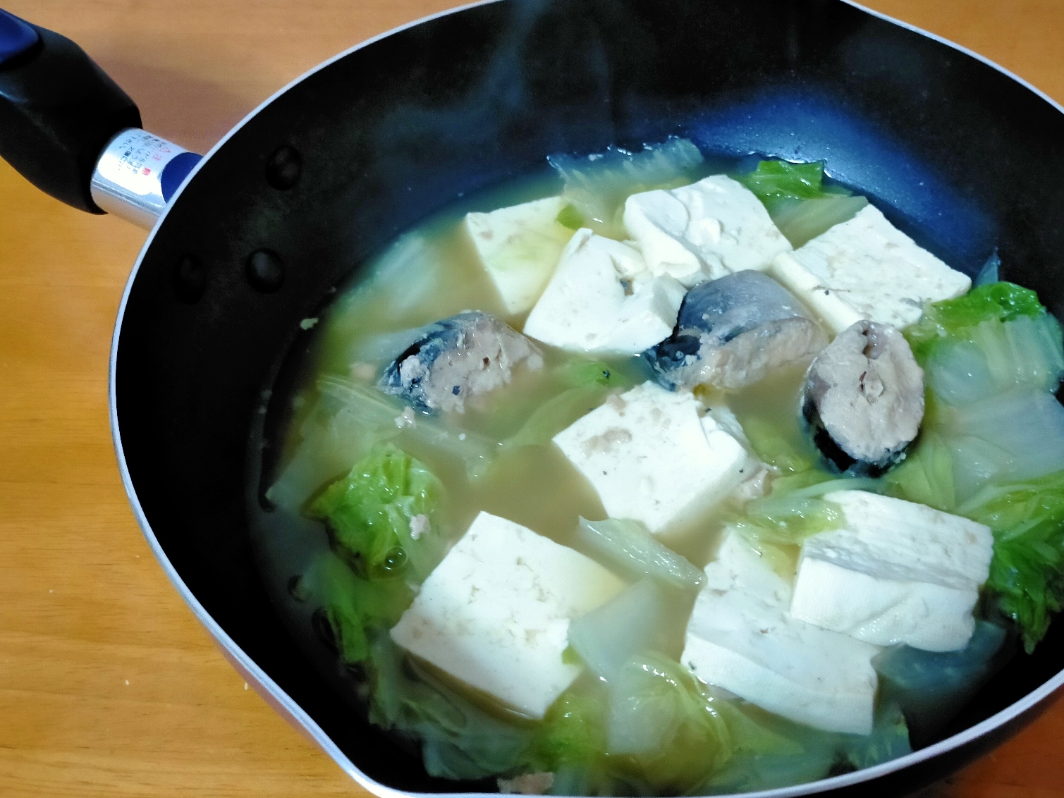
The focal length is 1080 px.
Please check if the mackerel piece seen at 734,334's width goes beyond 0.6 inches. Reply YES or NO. YES
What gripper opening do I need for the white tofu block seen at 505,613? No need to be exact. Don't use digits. Two inches
